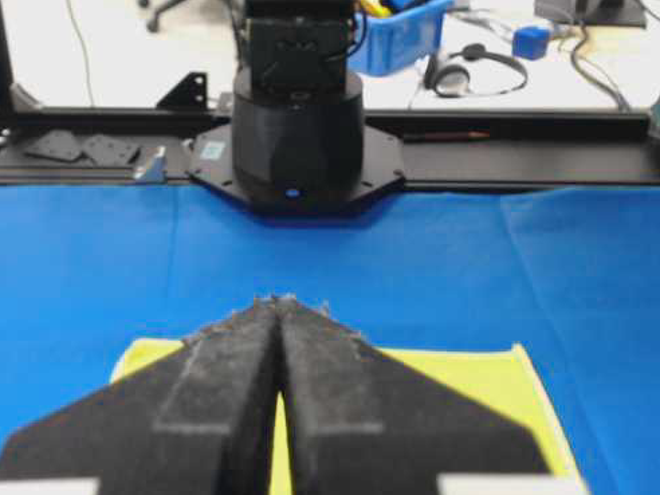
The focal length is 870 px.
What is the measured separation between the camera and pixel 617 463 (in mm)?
83

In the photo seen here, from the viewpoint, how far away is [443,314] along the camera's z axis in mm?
669

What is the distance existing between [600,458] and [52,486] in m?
0.05

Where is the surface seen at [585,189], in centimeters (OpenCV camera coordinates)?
(24.7, -5.5, 85.8)

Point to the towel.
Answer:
(484, 381)

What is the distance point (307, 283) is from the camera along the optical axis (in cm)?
69.9

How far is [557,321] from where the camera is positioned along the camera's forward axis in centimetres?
66.8

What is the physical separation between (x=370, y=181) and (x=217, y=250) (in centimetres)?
16.0

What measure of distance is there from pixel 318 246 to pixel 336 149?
90 millimetres

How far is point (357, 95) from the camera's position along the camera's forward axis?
0.77 m

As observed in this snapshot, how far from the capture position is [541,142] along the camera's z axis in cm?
95.6

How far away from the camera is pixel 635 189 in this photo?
0.87 m

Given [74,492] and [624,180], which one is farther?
[624,180]

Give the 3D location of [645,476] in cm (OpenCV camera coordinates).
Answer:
(2.9, 2.1, 8.1)

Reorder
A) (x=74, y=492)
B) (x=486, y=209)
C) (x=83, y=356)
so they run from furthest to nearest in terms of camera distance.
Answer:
1. (x=486, y=209)
2. (x=83, y=356)
3. (x=74, y=492)

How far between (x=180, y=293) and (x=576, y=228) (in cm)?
36.0

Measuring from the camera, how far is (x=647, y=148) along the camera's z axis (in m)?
0.95

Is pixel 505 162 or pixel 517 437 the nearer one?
pixel 517 437
